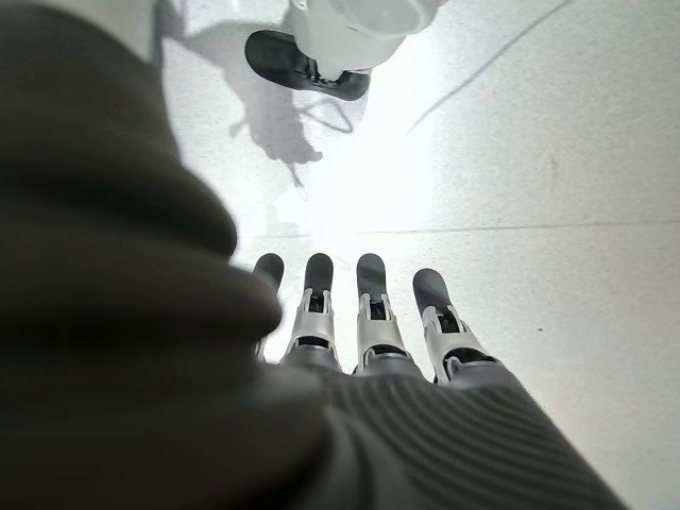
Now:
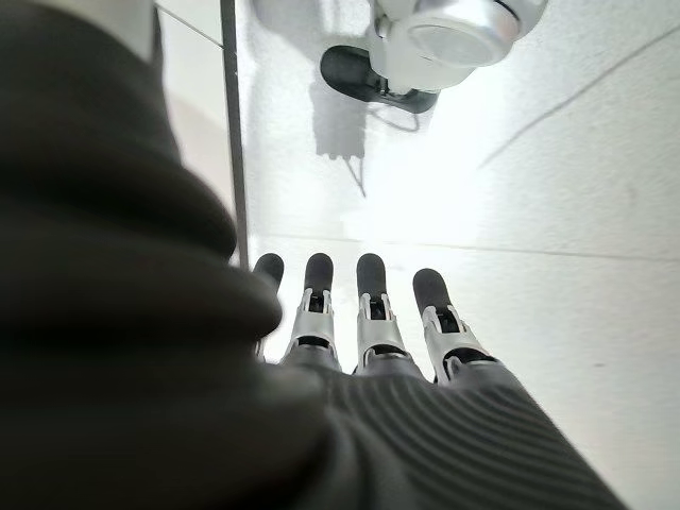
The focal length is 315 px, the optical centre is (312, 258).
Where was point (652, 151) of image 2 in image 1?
[569, 124]
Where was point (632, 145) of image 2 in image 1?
[550, 119]
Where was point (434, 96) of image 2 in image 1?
[365, 78]
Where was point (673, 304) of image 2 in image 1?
[599, 265]
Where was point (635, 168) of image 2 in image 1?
[555, 141]
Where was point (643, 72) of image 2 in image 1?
[556, 48]
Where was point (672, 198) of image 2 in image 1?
[589, 166]
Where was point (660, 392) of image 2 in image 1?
[596, 347]
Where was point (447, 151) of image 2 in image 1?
[383, 137]
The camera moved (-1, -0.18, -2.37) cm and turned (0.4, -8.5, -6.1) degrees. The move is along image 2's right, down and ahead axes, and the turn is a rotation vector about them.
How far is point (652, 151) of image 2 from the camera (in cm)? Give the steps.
Match in image 1: (569, 124)
Lens distortion: too large to triangulate
Depth: about 41.5 cm
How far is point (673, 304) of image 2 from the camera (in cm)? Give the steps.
Match in image 1: (599, 265)
Lens distortion: too large to triangulate
Depth: about 45.7 cm
